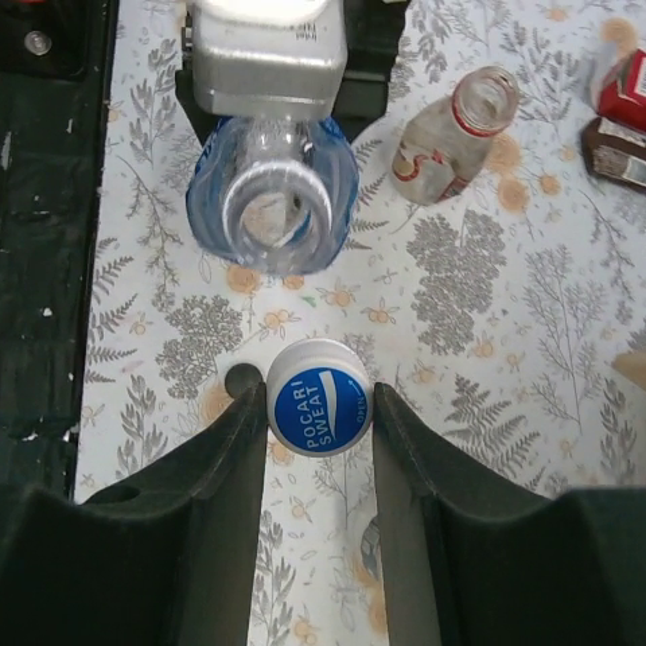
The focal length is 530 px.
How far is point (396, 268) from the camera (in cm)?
44.7
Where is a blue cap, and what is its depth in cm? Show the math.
Position in the image: (316, 413)
Opposite edges: (318, 339), (318, 456)
Size in the image = 456 - 339 = 117 px
Physical size ~ 3.2 cm
Distance from the camera = focal length * physical size / size in the image = 530 * 3.2 / 117 = 14.5 cm
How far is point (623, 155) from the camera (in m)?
0.473
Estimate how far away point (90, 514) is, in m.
0.042
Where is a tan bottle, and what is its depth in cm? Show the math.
Position in the image: (450, 135)
Opposite edges: (427, 106), (484, 163)
Size in the image = sqrt((484 - 427)**2 + (163 - 106)**2) = 81 px
Physical size ~ 5.6 cm
Distance from the camera = focal length * physical size / size in the image = 530 * 5.6 / 81 = 36.6 cm
